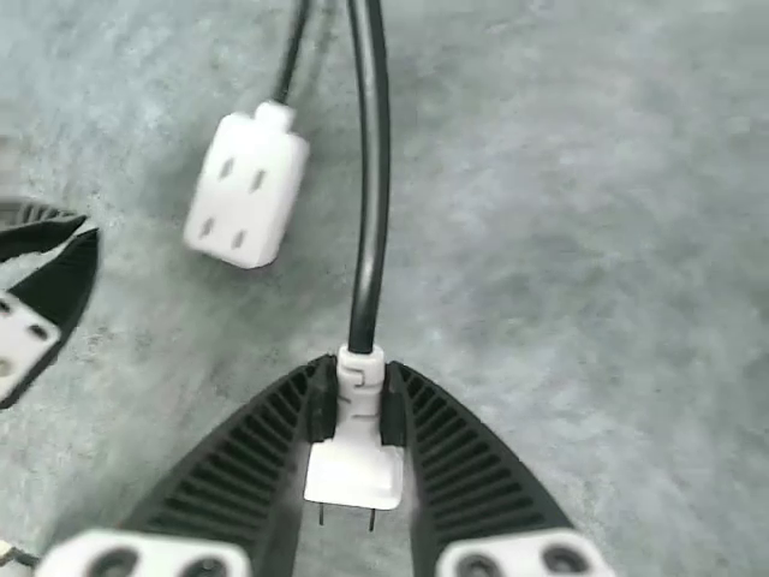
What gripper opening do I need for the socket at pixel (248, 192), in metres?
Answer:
0.033 m
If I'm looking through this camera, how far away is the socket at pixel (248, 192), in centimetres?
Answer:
19.1 cm
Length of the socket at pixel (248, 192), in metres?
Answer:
0.059 m
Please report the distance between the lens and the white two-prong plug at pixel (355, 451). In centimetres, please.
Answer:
12.8 cm
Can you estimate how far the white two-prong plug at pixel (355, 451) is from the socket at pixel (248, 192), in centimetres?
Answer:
10.5 cm
